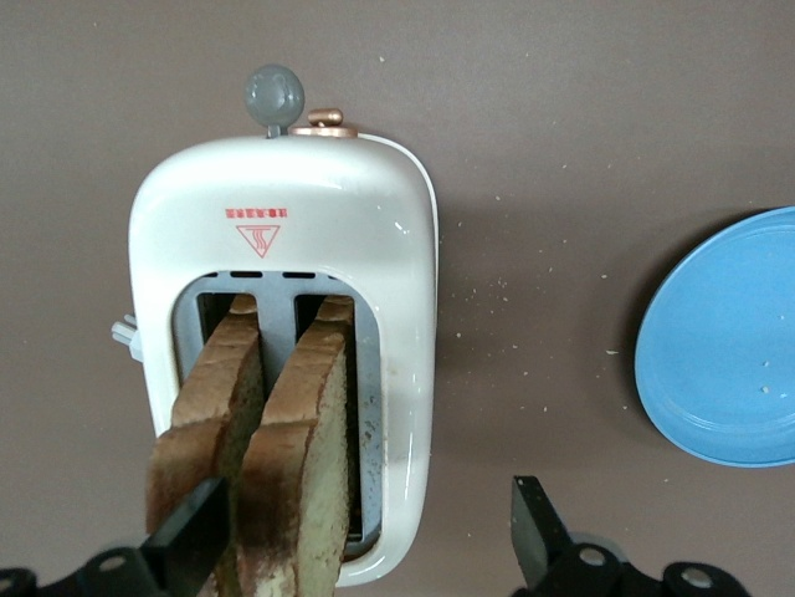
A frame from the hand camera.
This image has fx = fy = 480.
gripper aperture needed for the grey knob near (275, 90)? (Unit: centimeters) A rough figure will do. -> I'd estimate 2 cm.
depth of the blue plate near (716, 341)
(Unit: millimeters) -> 354 mm.
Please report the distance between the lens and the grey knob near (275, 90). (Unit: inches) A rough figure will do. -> Roughly 7 in from the viewpoint.
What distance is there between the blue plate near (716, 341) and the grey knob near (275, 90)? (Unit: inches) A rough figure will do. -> About 14 in apart.
